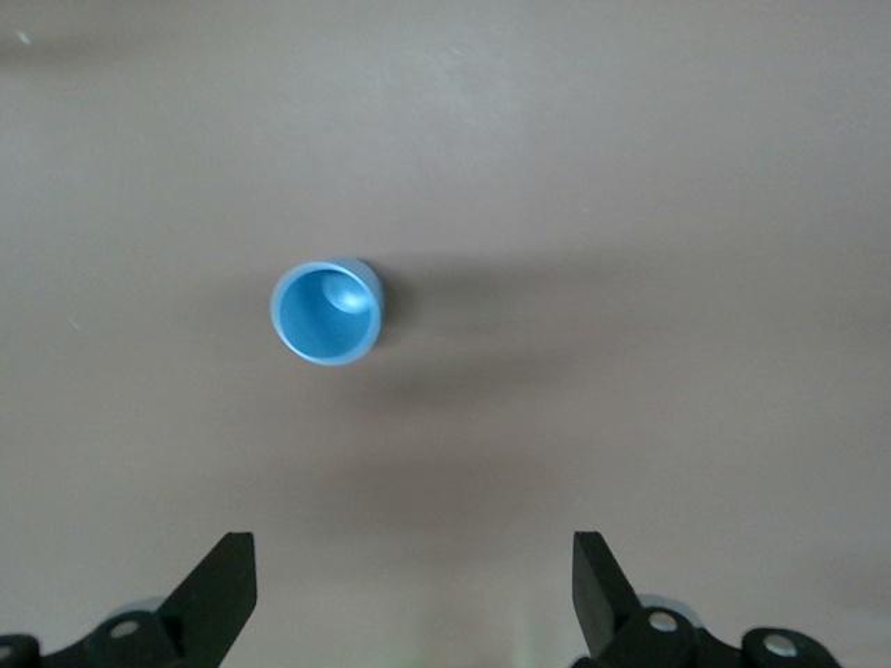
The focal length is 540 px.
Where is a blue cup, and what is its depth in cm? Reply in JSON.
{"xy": [326, 305], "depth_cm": 49.1}
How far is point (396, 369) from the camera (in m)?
0.534
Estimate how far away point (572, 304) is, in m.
0.509
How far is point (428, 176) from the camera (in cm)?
47.1
